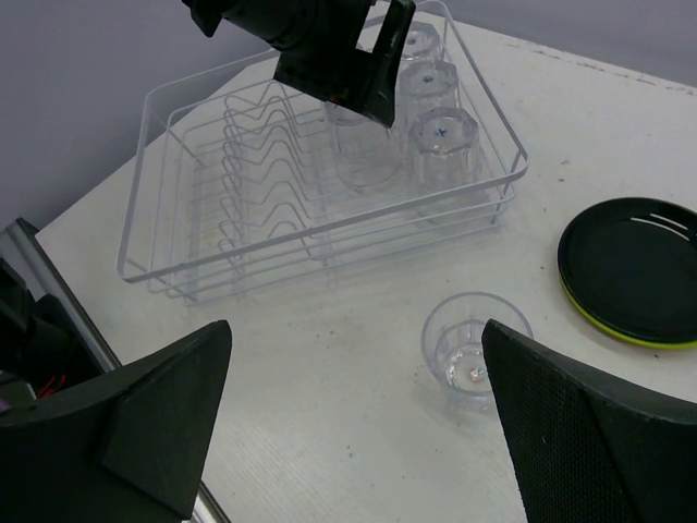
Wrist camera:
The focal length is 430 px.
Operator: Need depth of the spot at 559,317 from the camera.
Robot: 405 mm
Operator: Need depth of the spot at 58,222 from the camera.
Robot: 650 mm
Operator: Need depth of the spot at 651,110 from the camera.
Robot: 501 mm
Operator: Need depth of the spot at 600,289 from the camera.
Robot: 388 mm
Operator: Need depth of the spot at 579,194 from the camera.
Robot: 468 mm
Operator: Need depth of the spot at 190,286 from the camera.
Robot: 528 mm
